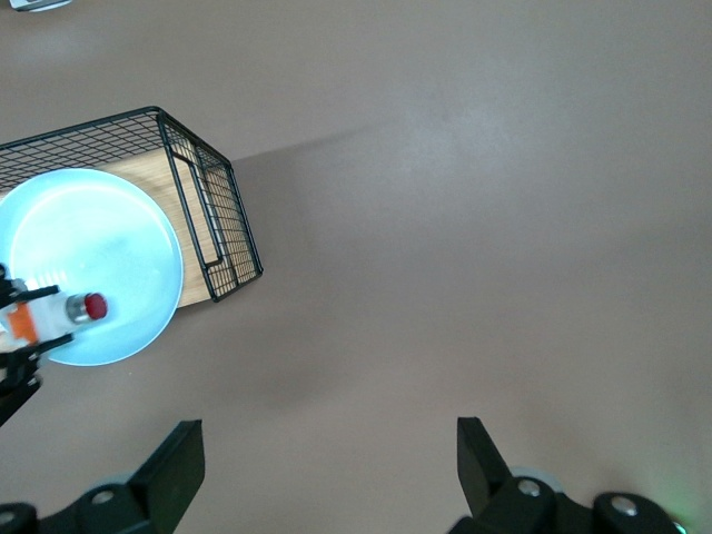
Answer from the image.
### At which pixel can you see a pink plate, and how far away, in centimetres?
No pink plate in view, so I can't say.

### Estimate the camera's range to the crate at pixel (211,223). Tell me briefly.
39.3 cm or so.

